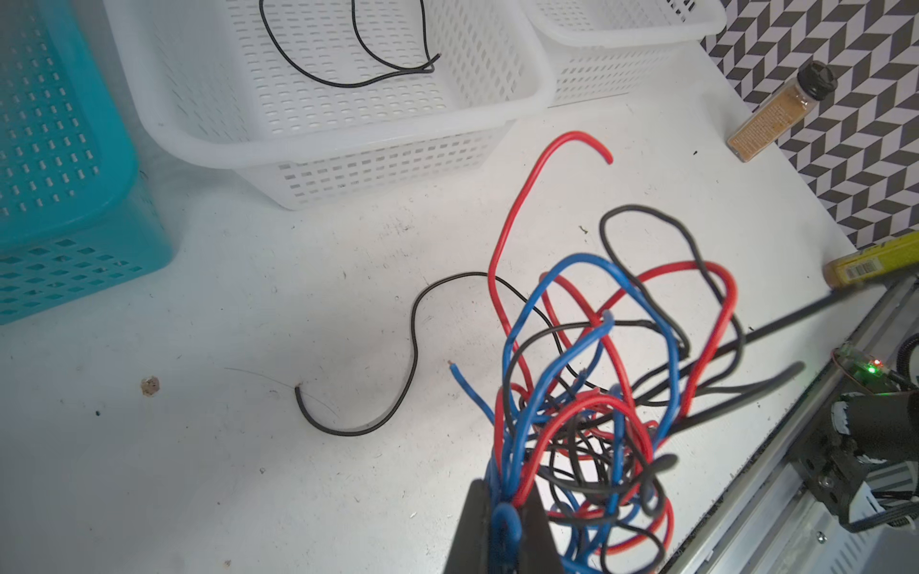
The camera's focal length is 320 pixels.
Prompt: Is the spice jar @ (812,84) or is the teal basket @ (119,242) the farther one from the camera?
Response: the spice jar

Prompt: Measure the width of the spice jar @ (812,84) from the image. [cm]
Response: 4.3 cm

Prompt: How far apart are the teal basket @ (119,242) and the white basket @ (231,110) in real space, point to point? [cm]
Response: 13.4 cm

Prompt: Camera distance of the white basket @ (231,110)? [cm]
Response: 26.4 cm

